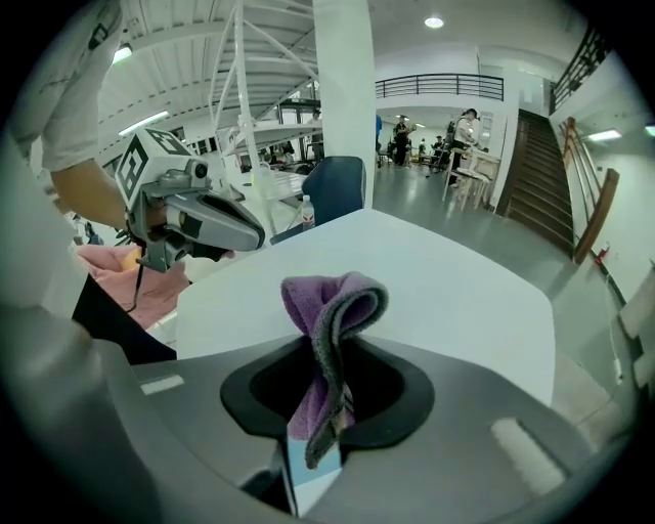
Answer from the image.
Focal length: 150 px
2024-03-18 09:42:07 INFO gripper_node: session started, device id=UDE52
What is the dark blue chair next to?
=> The dark blue chair is next to a white pillar, at the far side of the table.
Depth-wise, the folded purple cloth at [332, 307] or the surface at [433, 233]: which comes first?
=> the folded purple cloth at [332, 307]
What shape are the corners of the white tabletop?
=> The visible corners of the white tabletop are rounded.
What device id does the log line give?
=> The log line gives the device id as UDE52.
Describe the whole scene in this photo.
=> A gripper holds up a piece of fabric in front of a white table in a large, bright indoor space. On the left, a person's arm holds another handheld device with black-and-white markers on it. Other people, a white metal frame and a staircase can be seen in the background.
